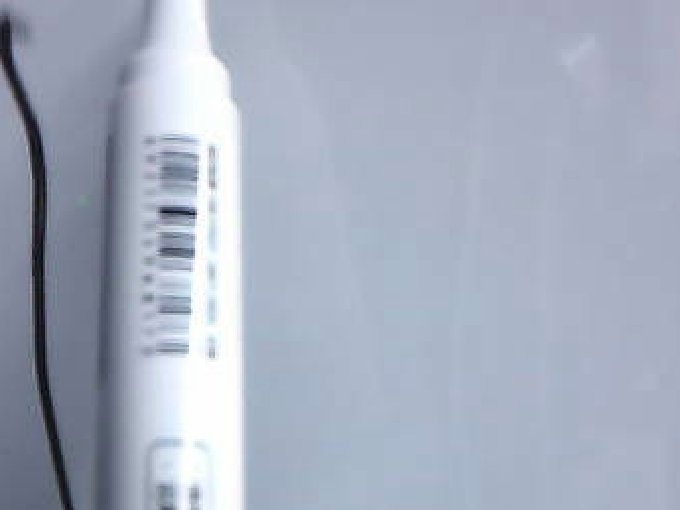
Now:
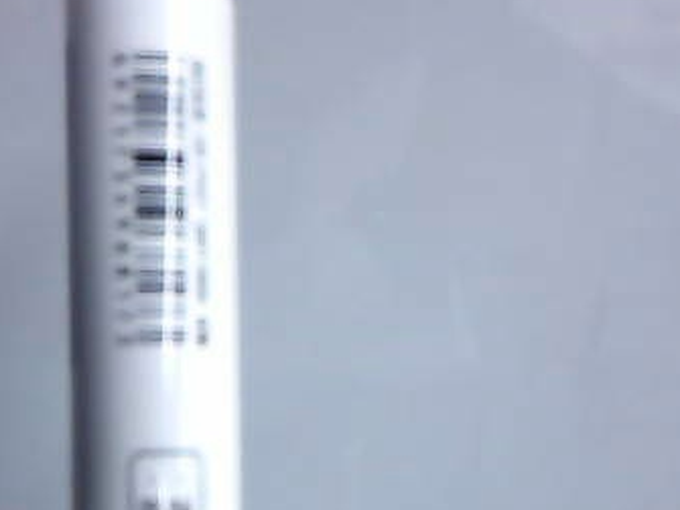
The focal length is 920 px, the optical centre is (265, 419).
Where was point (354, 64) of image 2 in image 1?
out of view
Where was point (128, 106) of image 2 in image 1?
moved
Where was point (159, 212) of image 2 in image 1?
moved
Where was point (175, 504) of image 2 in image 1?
moved
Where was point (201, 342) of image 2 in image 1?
moved
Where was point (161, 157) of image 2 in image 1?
moved
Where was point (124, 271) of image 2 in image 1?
moved
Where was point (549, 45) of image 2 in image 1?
out of view
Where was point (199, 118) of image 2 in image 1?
moved
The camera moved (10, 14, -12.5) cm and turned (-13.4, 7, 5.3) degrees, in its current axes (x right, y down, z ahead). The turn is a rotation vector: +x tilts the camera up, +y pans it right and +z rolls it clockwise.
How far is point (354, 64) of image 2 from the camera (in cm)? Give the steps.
Match in image 1: out of view, so can't triangulate
Depth by eye ≈ 28.8 cm
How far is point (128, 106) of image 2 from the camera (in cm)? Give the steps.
Match in image 1: it moved, so can't triangulate
Depth by eye ≈ 7.2 cm
